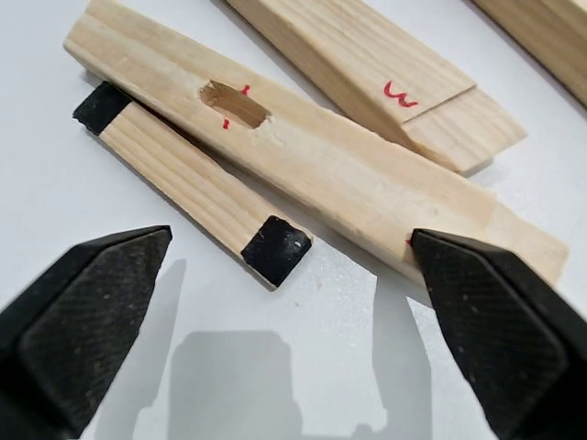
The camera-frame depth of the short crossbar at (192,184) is 12 cm.
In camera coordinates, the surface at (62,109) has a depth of 16 cm.
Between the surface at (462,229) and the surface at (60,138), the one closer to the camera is the surface at (462,229).
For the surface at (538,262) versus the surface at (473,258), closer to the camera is the surface at (473,258).
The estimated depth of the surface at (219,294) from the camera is 12 cm.
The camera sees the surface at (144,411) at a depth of 11 cm.
